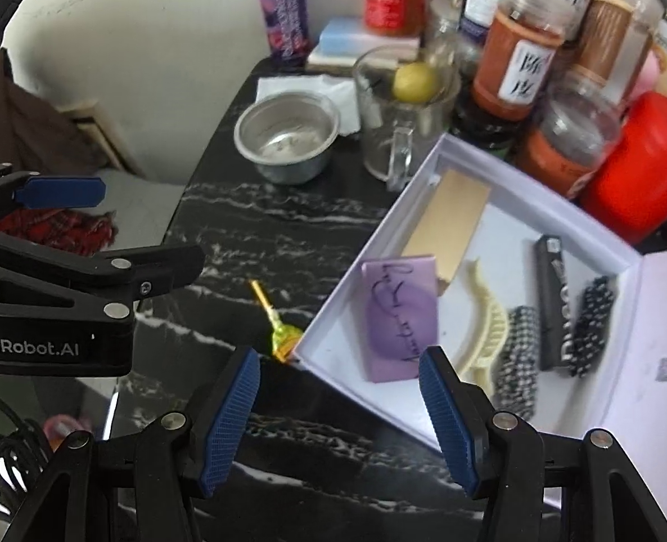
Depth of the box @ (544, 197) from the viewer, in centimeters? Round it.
roughly 26 cm
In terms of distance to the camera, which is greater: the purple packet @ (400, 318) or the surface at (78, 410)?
the surface at (78, 410)
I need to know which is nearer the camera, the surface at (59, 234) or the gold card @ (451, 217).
the gold card @ (451, 217)
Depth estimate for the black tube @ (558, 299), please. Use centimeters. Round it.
roughly 24 cm
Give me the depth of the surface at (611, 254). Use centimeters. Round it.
roughly 24 cm
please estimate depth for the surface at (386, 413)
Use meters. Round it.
roughly 0.24 m
